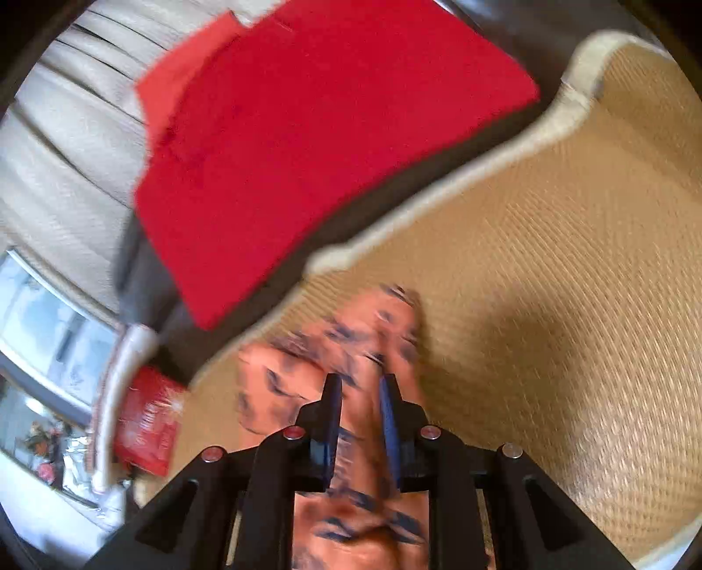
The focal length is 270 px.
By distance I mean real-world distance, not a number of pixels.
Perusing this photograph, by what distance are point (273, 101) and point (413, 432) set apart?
0.53 meters

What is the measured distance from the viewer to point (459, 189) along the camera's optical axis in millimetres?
302

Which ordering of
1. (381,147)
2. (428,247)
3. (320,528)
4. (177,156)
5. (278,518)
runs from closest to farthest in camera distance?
(278,518) < (320,528) < (428,247) < (381,147) < (177,156)

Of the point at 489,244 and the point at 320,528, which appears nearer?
the point at 320,528

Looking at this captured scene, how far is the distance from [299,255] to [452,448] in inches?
17.45

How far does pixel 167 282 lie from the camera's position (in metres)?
0.62

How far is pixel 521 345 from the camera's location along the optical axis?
0.16m

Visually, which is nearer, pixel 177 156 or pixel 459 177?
pixel 459 177

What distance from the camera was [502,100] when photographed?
27.1cm

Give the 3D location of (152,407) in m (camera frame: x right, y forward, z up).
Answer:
(-0.565, 0.555, -0.274)

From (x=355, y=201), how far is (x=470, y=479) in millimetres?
406

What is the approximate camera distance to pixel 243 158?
419 mm

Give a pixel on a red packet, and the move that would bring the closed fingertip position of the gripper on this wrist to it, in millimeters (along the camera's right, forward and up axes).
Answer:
(145, 430), offset (-568, 379, -290)

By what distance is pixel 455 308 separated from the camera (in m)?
0.22

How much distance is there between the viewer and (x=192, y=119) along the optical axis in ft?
1.35

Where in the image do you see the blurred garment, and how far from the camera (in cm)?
(351, 531), 12.9 cm

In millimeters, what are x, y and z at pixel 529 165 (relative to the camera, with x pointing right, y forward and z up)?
(204, 235, 168)

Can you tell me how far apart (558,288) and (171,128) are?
791 mm

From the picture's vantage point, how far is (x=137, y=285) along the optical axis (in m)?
0.68
